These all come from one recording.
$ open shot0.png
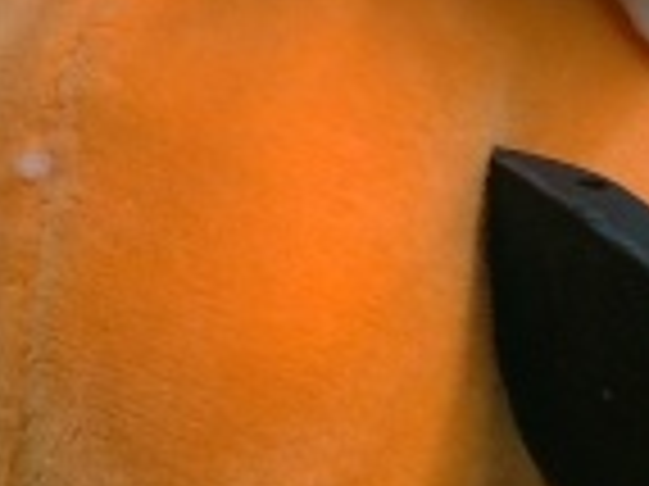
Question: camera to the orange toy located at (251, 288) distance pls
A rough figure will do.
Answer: 0.08 m

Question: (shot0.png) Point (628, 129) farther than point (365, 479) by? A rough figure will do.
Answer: 0.02 m

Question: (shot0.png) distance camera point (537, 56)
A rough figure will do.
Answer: 0.10 m

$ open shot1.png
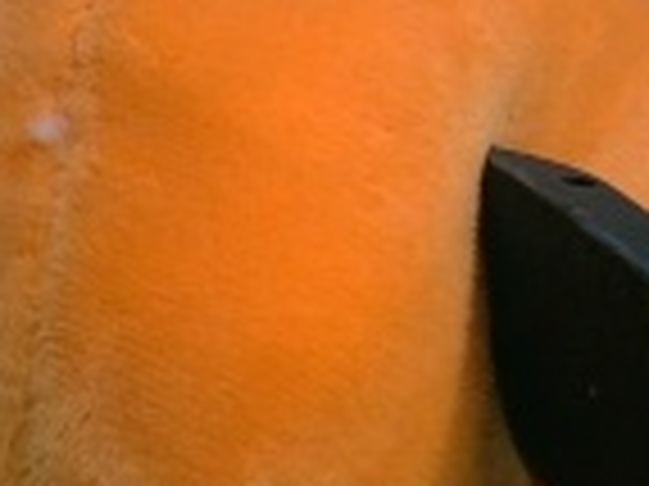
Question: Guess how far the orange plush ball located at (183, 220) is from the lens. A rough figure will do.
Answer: 0.08 m

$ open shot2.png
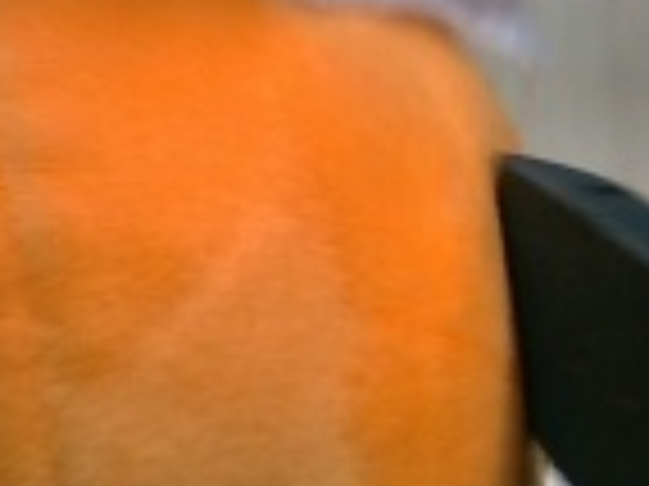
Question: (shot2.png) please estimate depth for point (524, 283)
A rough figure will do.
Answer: 0.10 m

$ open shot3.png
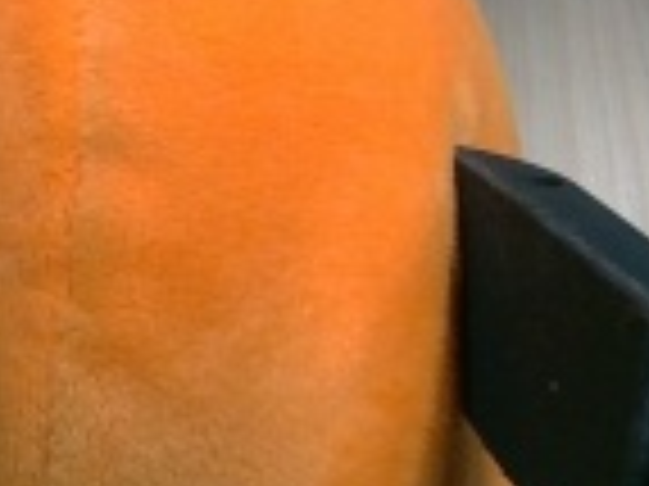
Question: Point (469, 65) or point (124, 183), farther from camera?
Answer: point (469, 65)

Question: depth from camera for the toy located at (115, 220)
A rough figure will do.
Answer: 0.08 m

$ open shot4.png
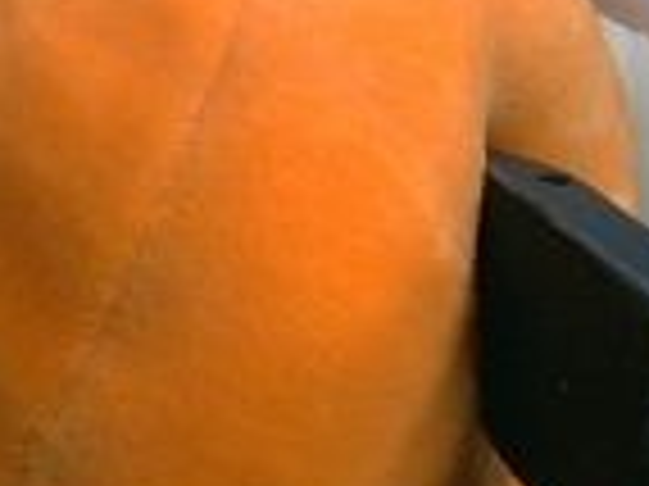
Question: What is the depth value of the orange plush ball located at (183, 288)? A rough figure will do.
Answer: 0.08 m

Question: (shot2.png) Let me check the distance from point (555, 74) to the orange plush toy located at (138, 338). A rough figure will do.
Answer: 0.21 m

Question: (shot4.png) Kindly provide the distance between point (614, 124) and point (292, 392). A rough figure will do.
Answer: 0.05 m

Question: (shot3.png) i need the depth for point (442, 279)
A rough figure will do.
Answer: 0.10 m

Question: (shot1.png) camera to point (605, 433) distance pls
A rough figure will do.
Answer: 0.08 m

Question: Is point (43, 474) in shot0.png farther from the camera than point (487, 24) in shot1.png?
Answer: no

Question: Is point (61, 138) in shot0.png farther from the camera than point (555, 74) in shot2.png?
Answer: no

